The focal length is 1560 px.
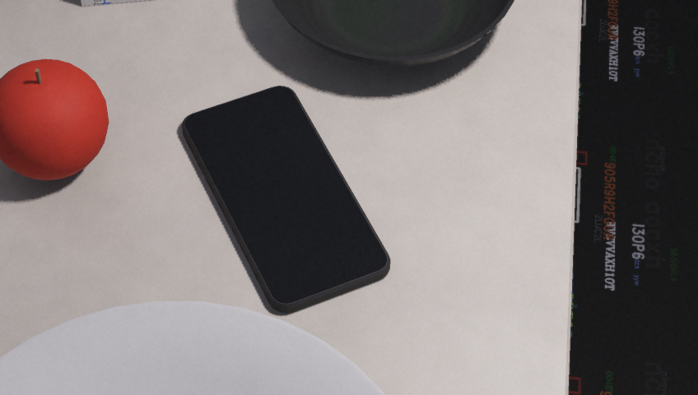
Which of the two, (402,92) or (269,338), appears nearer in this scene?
(269,338)

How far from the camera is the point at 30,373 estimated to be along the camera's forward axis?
0.80m

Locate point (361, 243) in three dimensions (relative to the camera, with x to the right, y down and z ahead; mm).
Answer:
(7, 26, 872)

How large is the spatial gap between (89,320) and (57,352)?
2.4 centimetres

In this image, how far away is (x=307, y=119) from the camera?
92.5cm

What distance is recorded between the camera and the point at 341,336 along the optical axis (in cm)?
84.4

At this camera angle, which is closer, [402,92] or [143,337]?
[143,337]

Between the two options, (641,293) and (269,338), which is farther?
(641,293)

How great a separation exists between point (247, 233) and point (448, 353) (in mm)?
132

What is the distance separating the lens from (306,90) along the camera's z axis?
3.116 ft

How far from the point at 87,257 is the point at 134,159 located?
7.3cm

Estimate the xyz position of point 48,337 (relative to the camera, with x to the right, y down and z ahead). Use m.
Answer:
(-0.156, 0.073, 0.811)

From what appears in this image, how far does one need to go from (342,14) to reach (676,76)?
1013 millimetres

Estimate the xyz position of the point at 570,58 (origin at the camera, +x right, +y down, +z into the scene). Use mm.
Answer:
(138, -87, 971)

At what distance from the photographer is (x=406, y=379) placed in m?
0.83

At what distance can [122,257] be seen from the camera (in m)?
0.87

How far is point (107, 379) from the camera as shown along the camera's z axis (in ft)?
2.66

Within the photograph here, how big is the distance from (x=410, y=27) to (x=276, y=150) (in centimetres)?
13.2

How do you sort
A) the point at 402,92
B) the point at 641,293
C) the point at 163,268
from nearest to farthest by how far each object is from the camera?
the point at 163,268 → the point at 402,92 → the point at 641,293

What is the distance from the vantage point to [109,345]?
0.82m

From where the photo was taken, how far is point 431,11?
987mm

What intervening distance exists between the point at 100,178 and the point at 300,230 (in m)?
0.12

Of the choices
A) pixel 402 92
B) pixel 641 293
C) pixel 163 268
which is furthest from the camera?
pixel 641 293
